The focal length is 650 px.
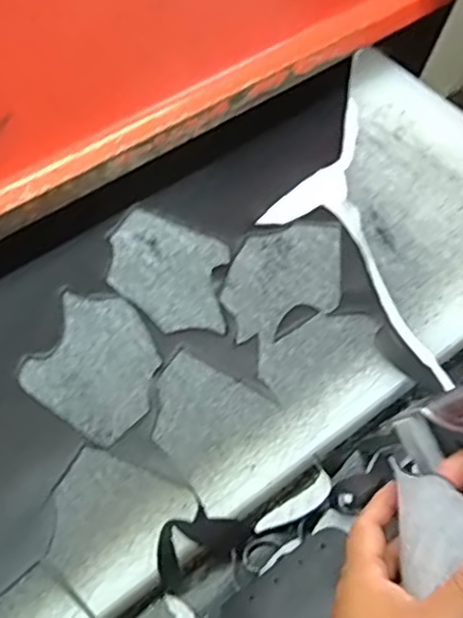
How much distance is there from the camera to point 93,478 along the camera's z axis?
1.533 feet

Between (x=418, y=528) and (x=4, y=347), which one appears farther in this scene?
(x=4, y=347)

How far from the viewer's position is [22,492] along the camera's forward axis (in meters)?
0.463

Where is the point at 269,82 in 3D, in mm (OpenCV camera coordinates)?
(37, -204, 625)

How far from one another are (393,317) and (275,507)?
0.184m

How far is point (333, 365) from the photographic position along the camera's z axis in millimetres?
521

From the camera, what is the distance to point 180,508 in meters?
0.450

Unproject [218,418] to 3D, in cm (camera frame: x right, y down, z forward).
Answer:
(-0.9, 8.6, 49.4)

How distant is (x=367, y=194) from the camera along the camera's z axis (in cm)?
62.9

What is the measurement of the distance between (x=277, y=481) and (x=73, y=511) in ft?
0.482

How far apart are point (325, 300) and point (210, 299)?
9.9 centimetres

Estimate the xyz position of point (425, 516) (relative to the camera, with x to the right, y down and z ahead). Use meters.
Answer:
(0.107, 0.114, 0.339)

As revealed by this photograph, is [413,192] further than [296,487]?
Yes

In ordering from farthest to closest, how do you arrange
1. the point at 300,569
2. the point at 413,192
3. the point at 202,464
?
the point at 413,192, the point at 202,464, the point at 300,569

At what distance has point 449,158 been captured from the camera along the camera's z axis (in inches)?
26.12

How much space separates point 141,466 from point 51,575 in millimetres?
94

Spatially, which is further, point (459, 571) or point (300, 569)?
point (300, 569)

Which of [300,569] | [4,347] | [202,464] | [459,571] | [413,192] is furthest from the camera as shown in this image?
[413,192]

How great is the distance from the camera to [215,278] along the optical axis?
573 millimetres

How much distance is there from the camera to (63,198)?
1.811 feet

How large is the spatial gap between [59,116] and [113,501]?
0.305 metres

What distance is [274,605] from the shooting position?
419mm

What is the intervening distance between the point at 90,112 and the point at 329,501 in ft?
1.209
